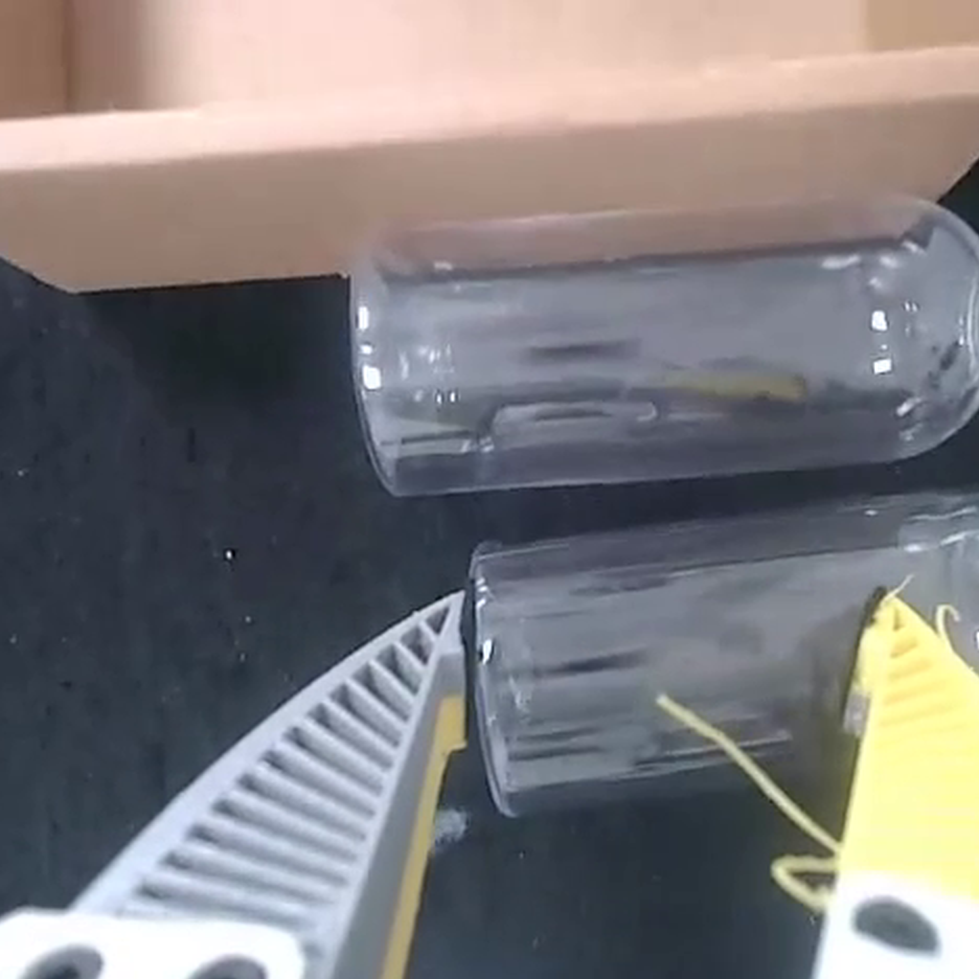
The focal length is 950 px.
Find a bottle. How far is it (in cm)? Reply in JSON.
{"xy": [837, 354], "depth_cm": 13.4}
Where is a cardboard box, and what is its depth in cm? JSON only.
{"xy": [126, 141], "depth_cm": 11.8}
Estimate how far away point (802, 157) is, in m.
0.132
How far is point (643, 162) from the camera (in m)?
0.129
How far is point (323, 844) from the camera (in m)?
0.092
